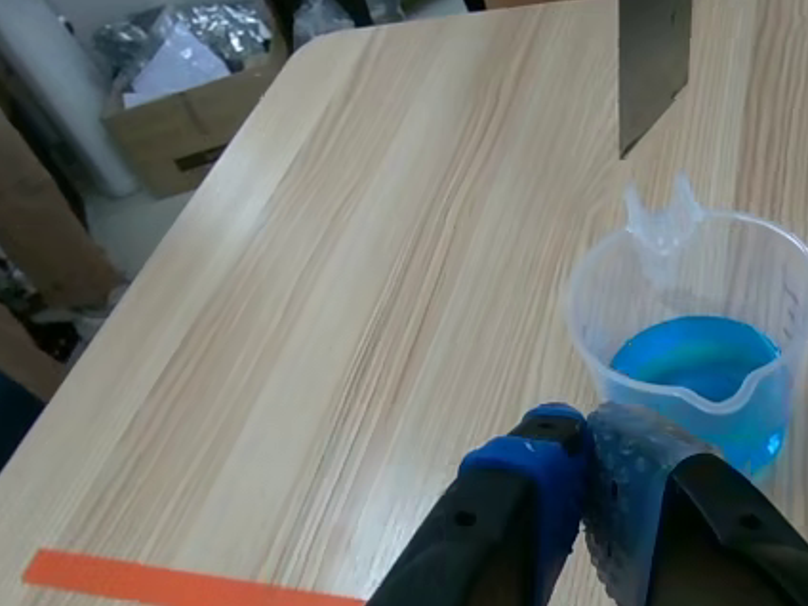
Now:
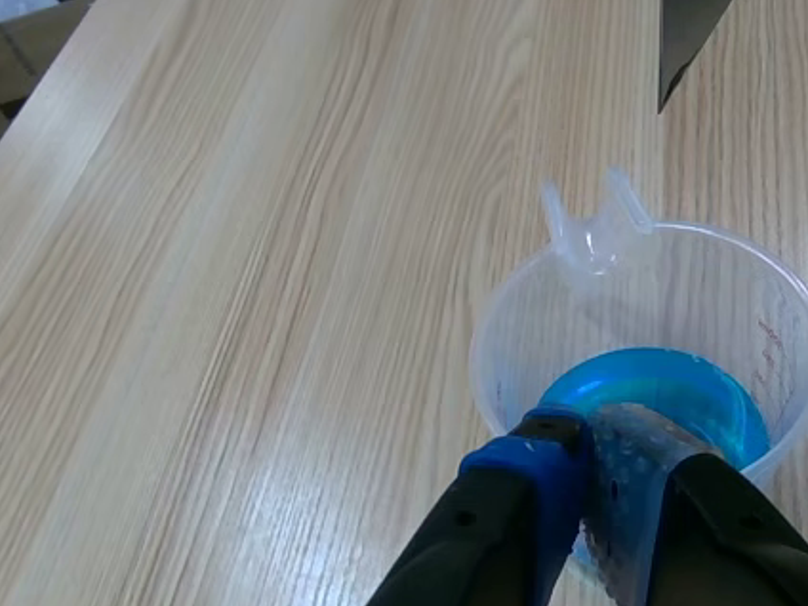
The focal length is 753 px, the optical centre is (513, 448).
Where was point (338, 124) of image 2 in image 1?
[470, 158]
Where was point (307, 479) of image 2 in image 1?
[433, 421]
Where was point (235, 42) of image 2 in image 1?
[391, 96]
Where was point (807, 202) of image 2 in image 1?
out of view
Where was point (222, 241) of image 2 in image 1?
[375, 246]
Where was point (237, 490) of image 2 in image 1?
[380, 425]
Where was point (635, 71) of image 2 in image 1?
[717, 114]
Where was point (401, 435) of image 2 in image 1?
[508, 388]
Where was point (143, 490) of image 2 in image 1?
[310, 424]
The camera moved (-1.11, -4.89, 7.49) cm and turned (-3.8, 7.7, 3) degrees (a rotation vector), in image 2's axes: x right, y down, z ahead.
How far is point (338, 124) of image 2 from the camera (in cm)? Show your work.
Same point in image 1: (470, 158)
Lens distortion: small
Corrected for the turn = (470, 158) rotated by (3.8, -7.7, -3) degrees = (347, 98)
Disparity in y = 98 - 124 = -26 px
Pixels from centre = 98 - 448 = -350 px
Depth = (focal length * move down - pixels from centre * move ahead) / disparity = (753 * (-4.89) - (-350) * 7.49) / (-26) = (-3682.17 - (-2621.5)) / (-26) = -1060.67 / (-26) = 40.8 cm
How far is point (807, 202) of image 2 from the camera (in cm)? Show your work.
Same point in image 1: out of view, so can't triangulate
Depth ~ 33.1 cm
